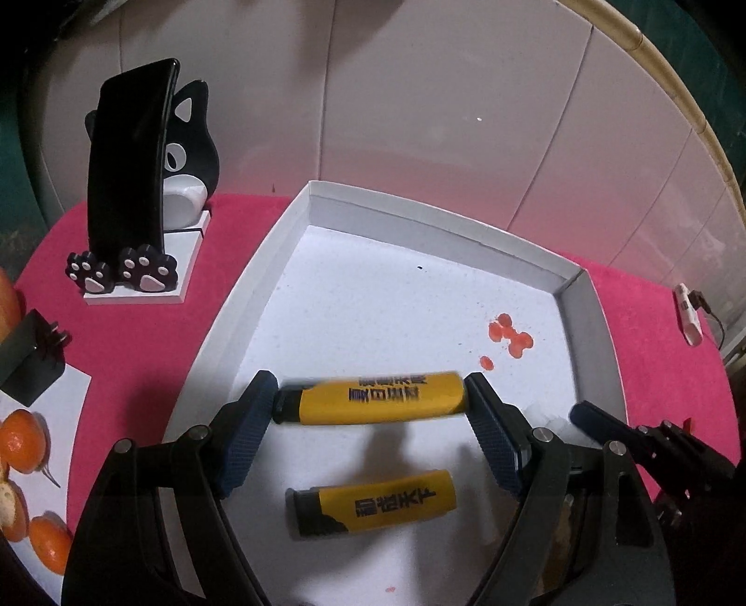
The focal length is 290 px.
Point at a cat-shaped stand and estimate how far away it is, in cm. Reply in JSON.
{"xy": [191, 139], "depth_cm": 15.4}
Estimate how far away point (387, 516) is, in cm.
10.4
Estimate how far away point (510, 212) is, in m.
0.249
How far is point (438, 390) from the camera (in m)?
0.103
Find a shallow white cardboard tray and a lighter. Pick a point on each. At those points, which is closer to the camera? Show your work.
Shallow white cardboard tray: pixel (438, 218), depth ≈ 20.5 cm
Lighter: pixel (373, 399), depth ≈ 10.3 cm
Compare the depths: 10.3 < 20.5
Closer to the camera: lighter
